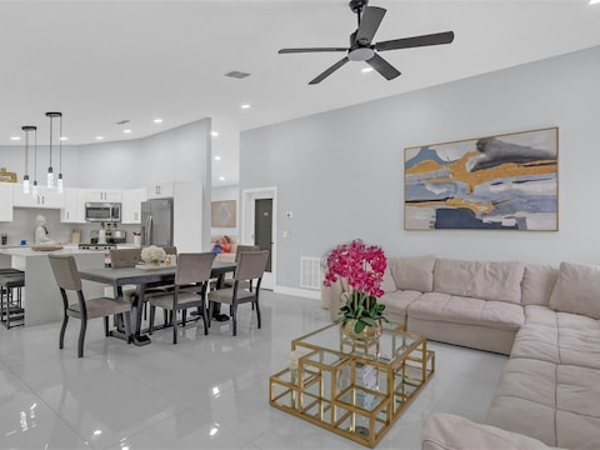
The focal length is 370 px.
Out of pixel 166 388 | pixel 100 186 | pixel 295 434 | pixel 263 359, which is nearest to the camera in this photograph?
pixel 295 434

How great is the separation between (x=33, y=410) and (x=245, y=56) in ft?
11.7

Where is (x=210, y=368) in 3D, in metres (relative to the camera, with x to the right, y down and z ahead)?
(-0.77, 1.23, 3.16)

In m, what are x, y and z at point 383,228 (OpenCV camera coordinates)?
(1.19, 0.05, 5.32)

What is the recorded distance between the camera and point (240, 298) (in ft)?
13.9

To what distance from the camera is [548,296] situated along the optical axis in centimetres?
382

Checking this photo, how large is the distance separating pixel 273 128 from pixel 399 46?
4074 millimetres

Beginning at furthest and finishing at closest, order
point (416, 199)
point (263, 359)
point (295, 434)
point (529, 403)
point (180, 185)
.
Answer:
point (180, 185) → point (416, 199) → point (263, 359) → point (295, 434) → point (529, 403)

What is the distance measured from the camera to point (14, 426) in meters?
2.23

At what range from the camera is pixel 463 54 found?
156 inches

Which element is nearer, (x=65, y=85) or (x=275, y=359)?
(x=275, y=359)

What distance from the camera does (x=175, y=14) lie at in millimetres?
3088

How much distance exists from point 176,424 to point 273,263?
441 cm

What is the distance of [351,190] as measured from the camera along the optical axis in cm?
565

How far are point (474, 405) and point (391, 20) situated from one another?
10.3 feet

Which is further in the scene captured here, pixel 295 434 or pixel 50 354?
pixel 50 354

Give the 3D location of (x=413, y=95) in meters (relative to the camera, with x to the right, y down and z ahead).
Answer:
(1.55, -1.77, 5.08)

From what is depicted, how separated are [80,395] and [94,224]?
5.88 m

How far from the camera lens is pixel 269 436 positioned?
2161mm

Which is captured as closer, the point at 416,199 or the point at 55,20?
the point at 55,20

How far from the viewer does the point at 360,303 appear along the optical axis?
2.57m

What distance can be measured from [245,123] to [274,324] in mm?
3689

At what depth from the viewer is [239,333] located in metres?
4.16
